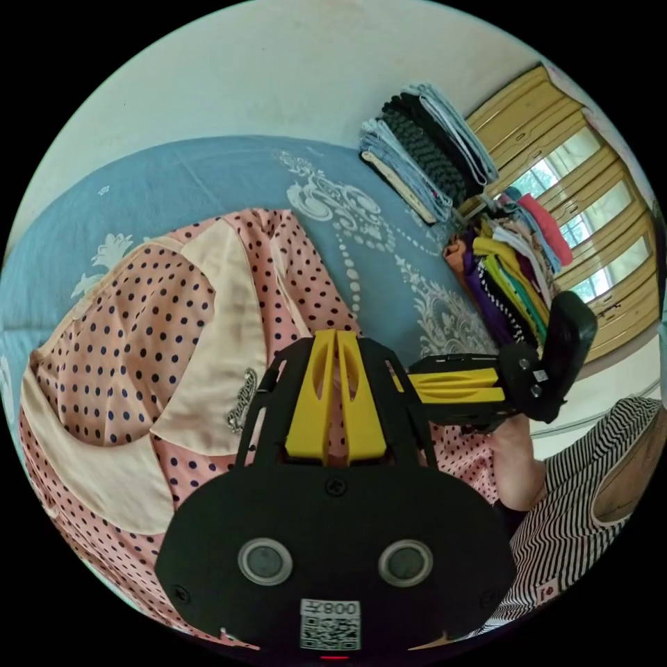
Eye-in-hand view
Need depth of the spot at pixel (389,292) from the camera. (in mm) 268
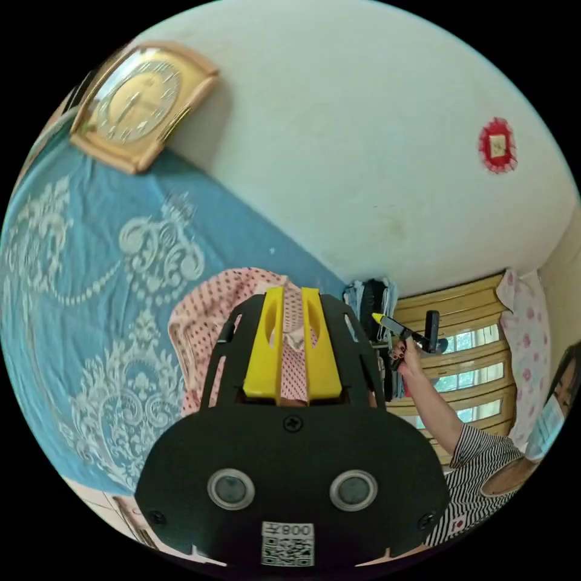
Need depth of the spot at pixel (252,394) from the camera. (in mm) 61
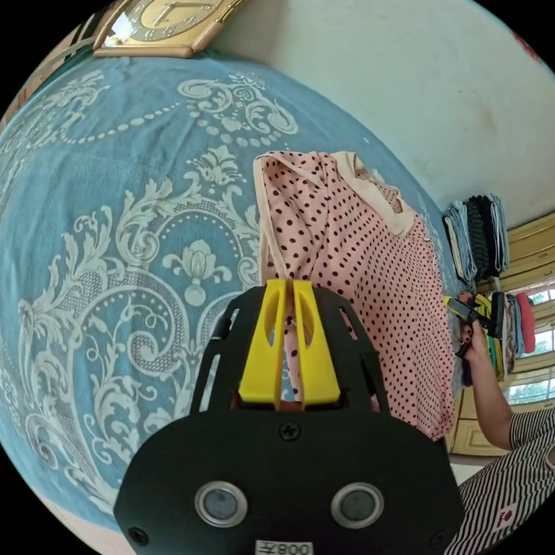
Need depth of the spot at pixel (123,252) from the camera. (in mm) 126
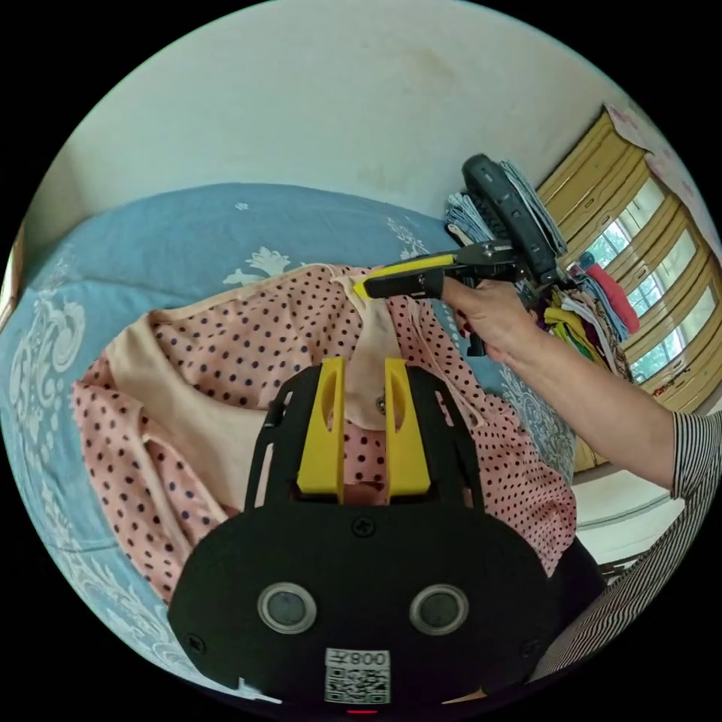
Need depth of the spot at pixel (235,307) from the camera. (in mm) 175
